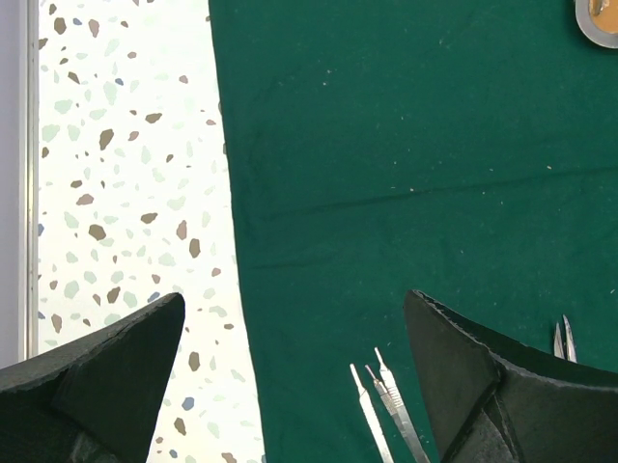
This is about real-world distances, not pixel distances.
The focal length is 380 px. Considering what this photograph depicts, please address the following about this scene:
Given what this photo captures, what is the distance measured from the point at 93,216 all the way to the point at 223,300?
0.17m

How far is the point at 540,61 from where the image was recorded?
1.161 feet

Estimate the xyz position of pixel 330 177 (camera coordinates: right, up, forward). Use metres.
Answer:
(0.015, 0.057, 0.376)

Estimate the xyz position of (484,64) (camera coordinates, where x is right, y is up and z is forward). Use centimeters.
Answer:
(16.3, 16.5, 35.9)

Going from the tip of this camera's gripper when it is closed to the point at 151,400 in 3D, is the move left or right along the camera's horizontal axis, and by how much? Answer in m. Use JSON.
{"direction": "left", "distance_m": 0.043}

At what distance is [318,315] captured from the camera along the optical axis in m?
0.38

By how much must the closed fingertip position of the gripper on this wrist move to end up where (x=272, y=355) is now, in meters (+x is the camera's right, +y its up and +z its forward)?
(-0.035, -0.098, 0.233)

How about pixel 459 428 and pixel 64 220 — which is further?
pixel 64 220

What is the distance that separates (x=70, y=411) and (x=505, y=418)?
89 millimetres

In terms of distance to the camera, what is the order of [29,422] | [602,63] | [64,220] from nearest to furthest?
[29,422]
[602,63]
[64,220]

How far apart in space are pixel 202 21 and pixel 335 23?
0.14 m

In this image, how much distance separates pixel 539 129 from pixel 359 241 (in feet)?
0.66

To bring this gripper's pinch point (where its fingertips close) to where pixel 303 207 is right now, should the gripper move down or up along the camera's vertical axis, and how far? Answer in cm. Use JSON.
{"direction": "up", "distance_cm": 5.1}

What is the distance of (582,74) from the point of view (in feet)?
1.15

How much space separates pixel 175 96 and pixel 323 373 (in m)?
0.33

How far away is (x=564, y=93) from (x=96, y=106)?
1.567 feet

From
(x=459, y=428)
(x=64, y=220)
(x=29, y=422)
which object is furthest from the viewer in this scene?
(x=64, y=220)

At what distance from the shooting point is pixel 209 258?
0.39m

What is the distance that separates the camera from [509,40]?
35.7cm

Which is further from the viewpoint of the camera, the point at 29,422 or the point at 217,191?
the point at 217,191

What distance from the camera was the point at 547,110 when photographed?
1.158 feet

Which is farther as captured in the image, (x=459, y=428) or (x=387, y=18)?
(x=387, y=18)

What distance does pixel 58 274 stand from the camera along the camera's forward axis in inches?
16.16

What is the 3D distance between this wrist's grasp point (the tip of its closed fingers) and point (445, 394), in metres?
0.07

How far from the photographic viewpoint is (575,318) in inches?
13.73

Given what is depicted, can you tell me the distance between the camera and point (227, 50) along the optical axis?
0.39 m

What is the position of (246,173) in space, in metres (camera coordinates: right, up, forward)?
(-0.070, 0.063, 0.386)
